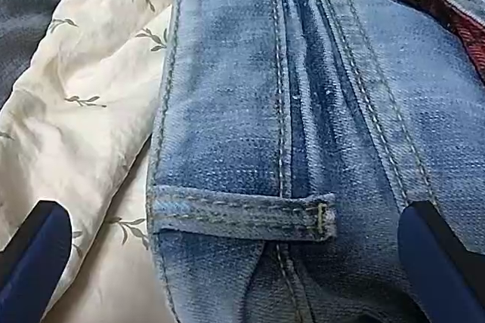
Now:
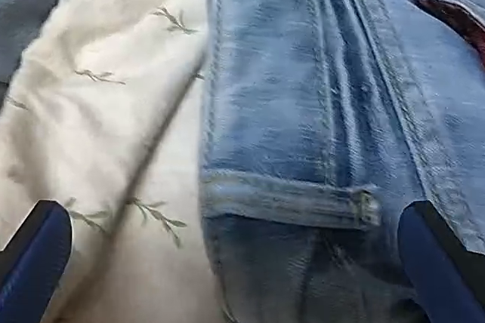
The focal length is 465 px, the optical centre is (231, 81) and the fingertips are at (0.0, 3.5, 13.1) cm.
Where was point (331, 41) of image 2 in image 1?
[293, 45]
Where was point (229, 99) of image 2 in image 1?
[179, 116]
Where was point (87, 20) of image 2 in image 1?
[74, 48]
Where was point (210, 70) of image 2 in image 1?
[166, 87]
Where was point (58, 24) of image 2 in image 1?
[44, 54]
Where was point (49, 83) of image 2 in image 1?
[36, 111]
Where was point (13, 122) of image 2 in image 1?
out of view
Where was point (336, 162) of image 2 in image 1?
[292, 172]
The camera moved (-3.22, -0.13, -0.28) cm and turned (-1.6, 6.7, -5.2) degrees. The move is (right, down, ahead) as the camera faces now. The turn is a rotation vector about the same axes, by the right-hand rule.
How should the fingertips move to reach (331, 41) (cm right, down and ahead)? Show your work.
In image 1: (293, 45)
Lens distortion: small
Corrected for the turn = (293, 45) rotated by (1.6, -6.7, 5.2) degrees = (242, 36)
Disparity in x = 242 - 331 = -89 px
Pixels from centre = 242 - 231 = 11 px
Depth = (focal length * move right - pixels from centre * move ahead) / disparity = (465 * (-3.22) - 11 * (-0.28)) / (-89) = (-1497.3 - (-3.08)) / (-89) = -1494.22 / (-89) = 16.8 cm
Right of the camera = (x - centre x) * depth / focal length = (331 - 231) * 16.8 / 465 = 3.6 cm
Down from the camera = (y - centre y) * depth / focal length = (41 - 81) * 16.8 / 465 = -1.4 cm
From the fingertips = (right, down, depth) - fingertips = (3.6, -1.4, 16.8) - (0.0, 3.5, 13.1) = (3.6, -4.9, 3.7) cm
If I closed now, would that point be between the fingertips? no
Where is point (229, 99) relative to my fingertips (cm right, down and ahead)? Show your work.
In image 1: (179, 116)
Lens distortion: small
Corrected for the turn = (179, 116) rotated by (1.6, -6.7, 5.2) degrees = (121, 96)
Disparity in x = 121 - 229 = -108 px
Pixels from centre = 121 - 231 = -110 px
Depth = (focal length * move right - pixels from centre * move ahead) / disparity = (465 * (-3.22) - (-110) * (-0.28)) / (-108) = (-1497.3 - 30.8) / (-108) = -1528.1 / (-108) = 14.1 cm
Right of the camera = (x - centre x) * depth / focal length = (229 - 231) * 14.1 / 465 = -0.1 cm
Down from the camera = (y - centre y) * depth / focal length = (99 - 81) * 14.1 / 465 = 0.5 cm
From the fingertips = (right, down, depth) - fingertips = (-0.1, 0.5, 14.1) - (0.0, 3.5, 13.1) = (-0.1, -3.0, 1.0) cm
If I closed now, would that point be between the fingertips? no
